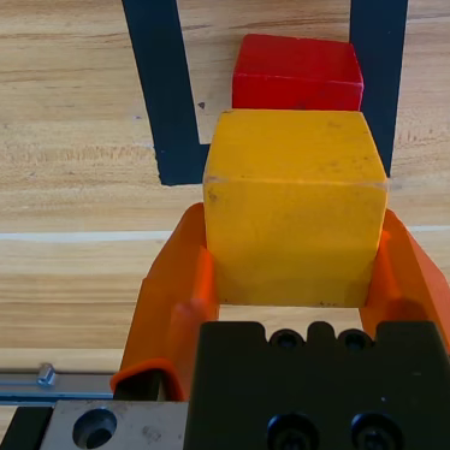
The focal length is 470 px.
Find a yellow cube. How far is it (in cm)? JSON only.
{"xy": [292, 201], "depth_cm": 11.1}
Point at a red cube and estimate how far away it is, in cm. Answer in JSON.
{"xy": [298, 73], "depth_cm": 14.4}
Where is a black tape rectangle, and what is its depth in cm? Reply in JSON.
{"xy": [152, 76], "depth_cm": 18.6}
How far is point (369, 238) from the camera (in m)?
0.12
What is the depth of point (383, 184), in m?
0.11
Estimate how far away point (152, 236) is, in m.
0.23
